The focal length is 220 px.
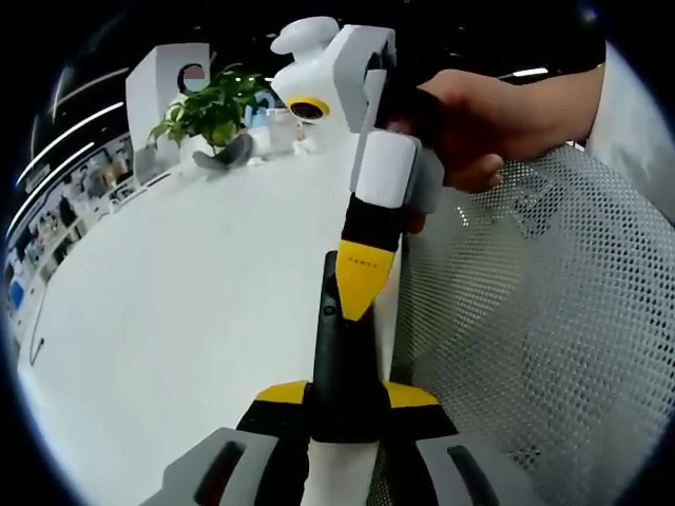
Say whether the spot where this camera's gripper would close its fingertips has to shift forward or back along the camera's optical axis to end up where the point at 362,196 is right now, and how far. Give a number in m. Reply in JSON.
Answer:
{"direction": "back", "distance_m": 0.037}

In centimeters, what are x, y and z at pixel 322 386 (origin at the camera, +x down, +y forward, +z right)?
(5.9, 10.3, -1.4)

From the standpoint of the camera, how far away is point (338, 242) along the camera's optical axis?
0.234 metres

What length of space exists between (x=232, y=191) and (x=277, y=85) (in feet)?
1.108

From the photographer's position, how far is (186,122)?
1.260 feet

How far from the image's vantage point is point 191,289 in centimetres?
18.4

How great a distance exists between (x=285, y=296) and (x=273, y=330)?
0.110 feet

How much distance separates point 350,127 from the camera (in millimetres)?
123

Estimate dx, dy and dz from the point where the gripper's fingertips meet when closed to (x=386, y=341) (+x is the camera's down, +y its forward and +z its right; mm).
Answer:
(-1, 27, 29)

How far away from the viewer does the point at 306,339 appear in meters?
0.150

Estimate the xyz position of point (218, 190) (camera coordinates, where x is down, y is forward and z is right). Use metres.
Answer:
(-0.169, 0.386, -0.272)

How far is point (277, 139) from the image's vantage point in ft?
1.682

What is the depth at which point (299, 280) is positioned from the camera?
19.3 cm

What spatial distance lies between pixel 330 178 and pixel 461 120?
1.069ft

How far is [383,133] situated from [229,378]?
0.547 ft

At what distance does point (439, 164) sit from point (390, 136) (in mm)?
32

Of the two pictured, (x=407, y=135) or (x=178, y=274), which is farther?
(x=178, y=274)

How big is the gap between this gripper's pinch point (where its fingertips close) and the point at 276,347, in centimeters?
5.3

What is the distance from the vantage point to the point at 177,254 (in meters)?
0.228

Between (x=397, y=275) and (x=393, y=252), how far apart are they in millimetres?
103

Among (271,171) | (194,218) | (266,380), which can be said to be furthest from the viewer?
(271,171)

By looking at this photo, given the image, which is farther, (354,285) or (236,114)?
(236,114)

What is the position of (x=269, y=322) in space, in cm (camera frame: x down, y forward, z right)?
(3.9, 16.1, -6.2)

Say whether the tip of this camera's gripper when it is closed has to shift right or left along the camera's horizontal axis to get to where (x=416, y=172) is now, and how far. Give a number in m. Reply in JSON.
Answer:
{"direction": "right", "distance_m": 0.030}

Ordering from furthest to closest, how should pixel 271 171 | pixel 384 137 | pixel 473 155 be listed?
1. pixel 271 171
2. pixel 473 155
3. pixel 384 137

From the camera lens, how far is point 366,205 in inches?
3.52
